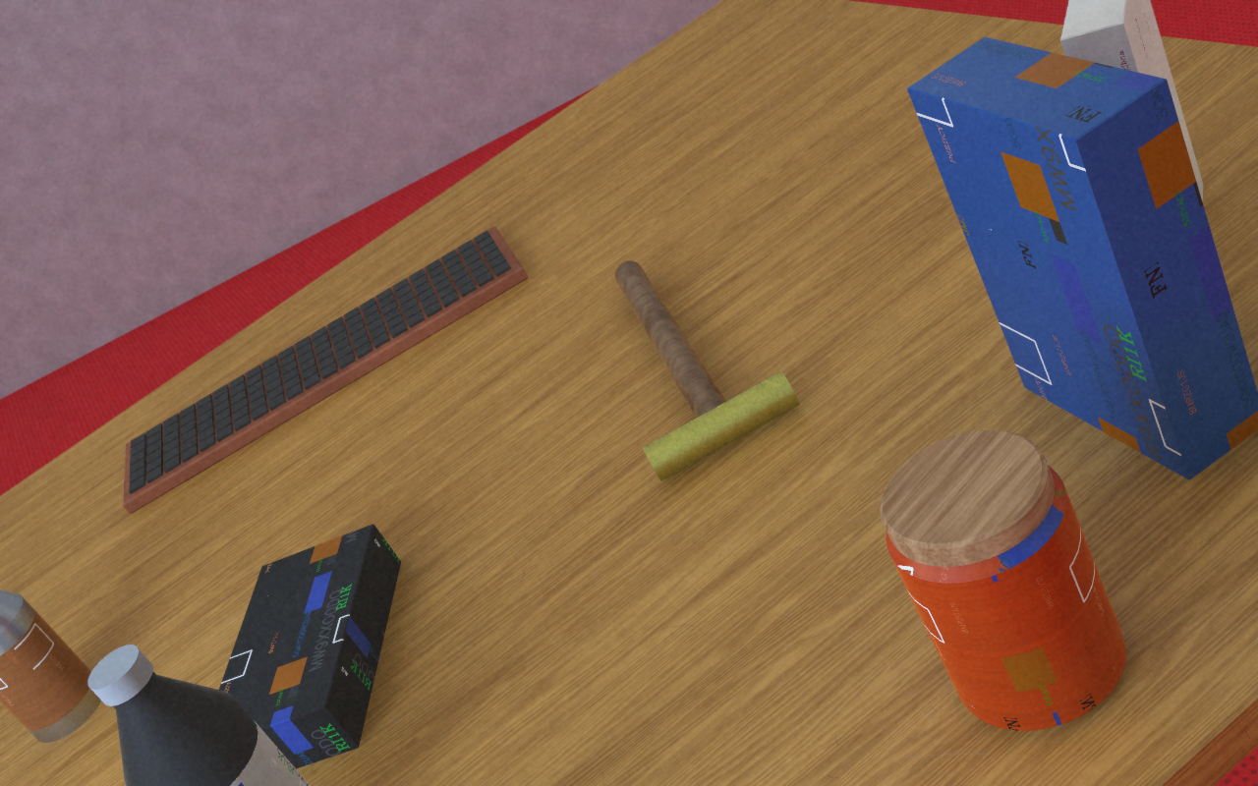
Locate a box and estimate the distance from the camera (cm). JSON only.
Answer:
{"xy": [1093, 246], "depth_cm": 73.3}

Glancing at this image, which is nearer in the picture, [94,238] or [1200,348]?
[1200,348]

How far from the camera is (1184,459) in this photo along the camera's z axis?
0.788m

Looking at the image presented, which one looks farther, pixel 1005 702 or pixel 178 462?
pixel 178 462

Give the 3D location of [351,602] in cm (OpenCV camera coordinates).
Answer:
(-18.9, 14.3, 99.9)

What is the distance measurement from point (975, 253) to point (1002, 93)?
132 millimetres

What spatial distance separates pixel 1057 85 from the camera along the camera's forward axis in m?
0.736

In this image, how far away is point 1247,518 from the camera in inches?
29.77

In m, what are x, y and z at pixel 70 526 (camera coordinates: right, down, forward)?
(-0.539, 0.128, 1.412)

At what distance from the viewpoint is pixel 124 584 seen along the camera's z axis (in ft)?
4.151

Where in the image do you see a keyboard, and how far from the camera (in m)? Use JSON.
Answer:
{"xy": [317, 366], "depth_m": 1.410}

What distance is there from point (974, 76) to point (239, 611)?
694mm

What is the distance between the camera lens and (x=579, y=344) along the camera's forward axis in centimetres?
123.7

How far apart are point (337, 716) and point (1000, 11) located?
10.164 feet

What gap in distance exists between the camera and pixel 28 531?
1.447 m

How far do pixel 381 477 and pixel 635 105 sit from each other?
23.82 inches

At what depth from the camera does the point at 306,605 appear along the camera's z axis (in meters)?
1.022

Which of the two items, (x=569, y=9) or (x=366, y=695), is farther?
(x=569, y=9)

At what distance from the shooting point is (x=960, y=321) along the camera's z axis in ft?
3.318
